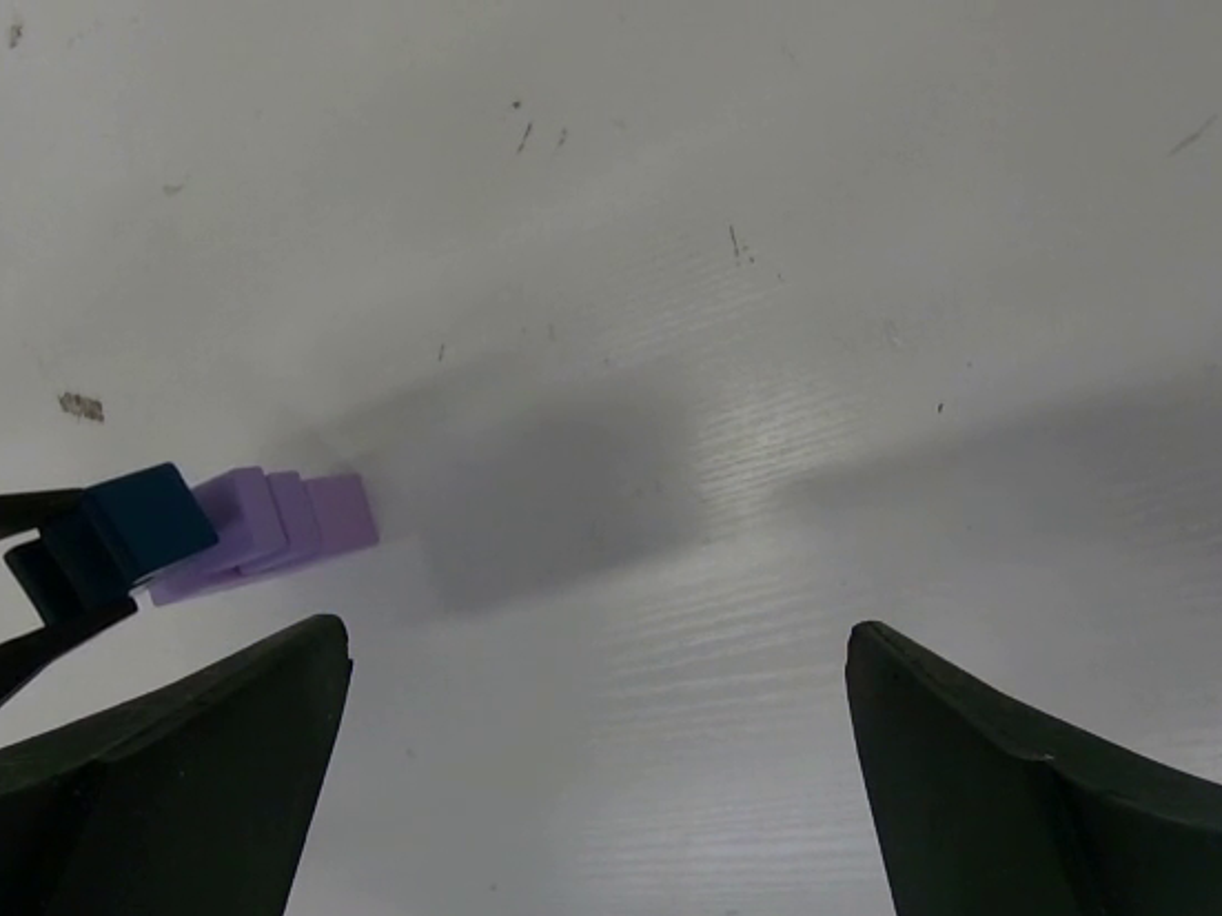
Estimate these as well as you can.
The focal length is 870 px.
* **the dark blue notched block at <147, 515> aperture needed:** 28 mm
